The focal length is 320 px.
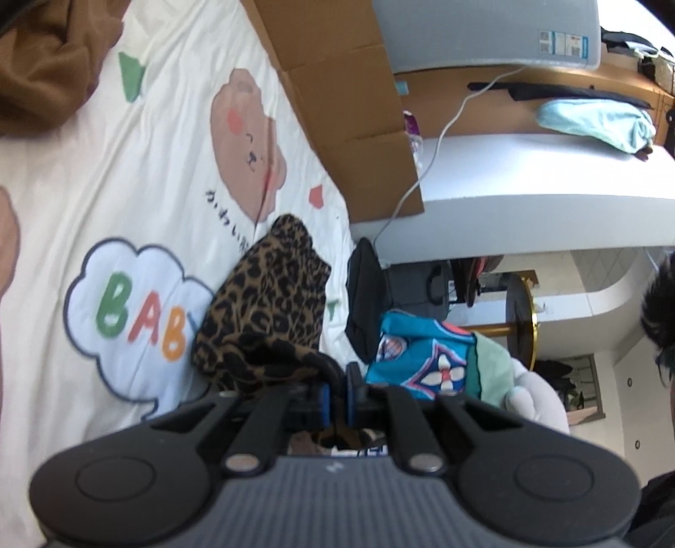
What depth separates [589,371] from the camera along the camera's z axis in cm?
256.9

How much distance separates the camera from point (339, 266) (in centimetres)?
69.0

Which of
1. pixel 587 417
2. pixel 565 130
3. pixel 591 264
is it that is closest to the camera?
pixel 565 130

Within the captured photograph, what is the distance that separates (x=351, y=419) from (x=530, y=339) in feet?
4.75

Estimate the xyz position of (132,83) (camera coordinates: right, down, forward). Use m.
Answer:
(-0.177, -0.187, 0.179)

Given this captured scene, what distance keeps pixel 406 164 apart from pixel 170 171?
1.855 ft

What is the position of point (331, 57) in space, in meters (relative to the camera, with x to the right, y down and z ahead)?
(-0.007, -0.493, 0.498)

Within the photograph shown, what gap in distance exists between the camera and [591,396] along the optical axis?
2.40 m

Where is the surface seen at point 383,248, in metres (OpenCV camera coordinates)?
(0.143, -0.145, 0.907)

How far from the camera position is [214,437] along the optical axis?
72 mm

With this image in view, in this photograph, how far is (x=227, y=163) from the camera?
1.086 ft

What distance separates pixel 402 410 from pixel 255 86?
47.9 cm

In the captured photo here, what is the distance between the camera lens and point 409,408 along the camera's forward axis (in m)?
0.09

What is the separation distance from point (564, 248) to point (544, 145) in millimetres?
348

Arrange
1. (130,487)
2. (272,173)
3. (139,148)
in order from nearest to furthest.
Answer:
(130,487) < (139,148) < (272,173)

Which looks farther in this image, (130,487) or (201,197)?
(201,197)

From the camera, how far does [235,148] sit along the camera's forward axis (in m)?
0.34

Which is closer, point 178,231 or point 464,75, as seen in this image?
point 178,231

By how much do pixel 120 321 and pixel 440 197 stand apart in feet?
2.47

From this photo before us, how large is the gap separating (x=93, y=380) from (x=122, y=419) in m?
0.04

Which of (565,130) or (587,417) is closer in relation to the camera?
(565,130)

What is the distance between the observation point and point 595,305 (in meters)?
2.07

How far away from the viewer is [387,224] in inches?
32.02
